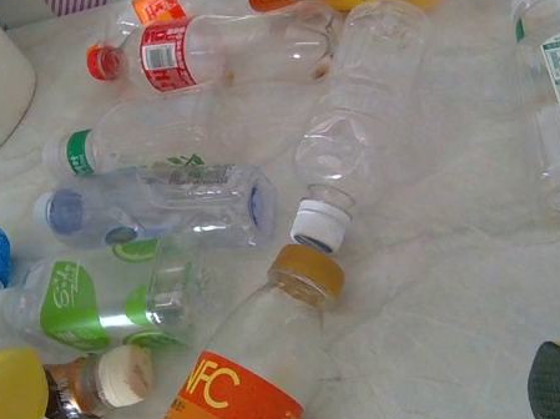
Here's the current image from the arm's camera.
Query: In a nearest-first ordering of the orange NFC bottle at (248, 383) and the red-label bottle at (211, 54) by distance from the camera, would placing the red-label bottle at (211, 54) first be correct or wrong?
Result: Wrong.
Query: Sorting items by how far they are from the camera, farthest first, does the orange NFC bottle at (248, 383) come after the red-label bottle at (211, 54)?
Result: Yes.
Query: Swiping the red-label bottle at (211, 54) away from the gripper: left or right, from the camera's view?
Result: Left.
